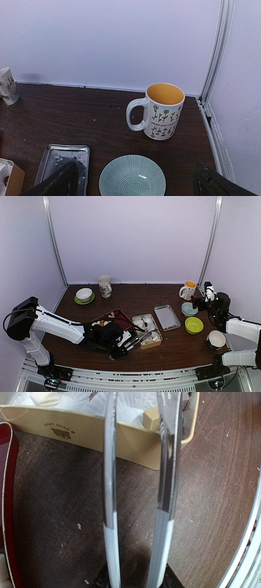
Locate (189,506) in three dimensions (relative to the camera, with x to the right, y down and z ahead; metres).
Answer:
(0.054, 0.015, 0.118)

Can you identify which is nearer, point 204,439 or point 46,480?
point 46,480

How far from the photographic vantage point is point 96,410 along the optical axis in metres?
0.114

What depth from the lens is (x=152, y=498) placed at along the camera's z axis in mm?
116

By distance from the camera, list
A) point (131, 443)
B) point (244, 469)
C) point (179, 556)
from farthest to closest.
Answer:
point (244, 469)
point (179, 556)
point (131, 443)

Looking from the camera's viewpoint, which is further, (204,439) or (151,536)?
(204,439)

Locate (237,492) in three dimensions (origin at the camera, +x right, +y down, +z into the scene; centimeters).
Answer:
(12.0, 0.2, 12.5)

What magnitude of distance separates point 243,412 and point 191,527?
21.3 centimetres

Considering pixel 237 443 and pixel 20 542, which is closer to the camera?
pixel 20 542

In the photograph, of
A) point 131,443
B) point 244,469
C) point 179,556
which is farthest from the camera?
point 244,469

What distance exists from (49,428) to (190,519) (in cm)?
14.7

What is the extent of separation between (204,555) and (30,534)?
0.542ft

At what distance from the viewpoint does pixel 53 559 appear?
10.0 cm

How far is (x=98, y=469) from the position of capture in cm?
11.7

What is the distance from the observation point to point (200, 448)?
129 millimetres

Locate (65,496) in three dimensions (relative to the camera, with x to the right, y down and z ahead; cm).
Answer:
(-5.6, 0.5, 11.1)

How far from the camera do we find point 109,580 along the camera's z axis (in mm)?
64

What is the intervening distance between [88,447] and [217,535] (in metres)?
0.149

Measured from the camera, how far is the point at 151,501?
116mm

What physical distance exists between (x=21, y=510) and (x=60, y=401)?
0.117m

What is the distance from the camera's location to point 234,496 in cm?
12.4

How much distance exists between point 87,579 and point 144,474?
0.345ft

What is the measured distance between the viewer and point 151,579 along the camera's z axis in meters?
0.061
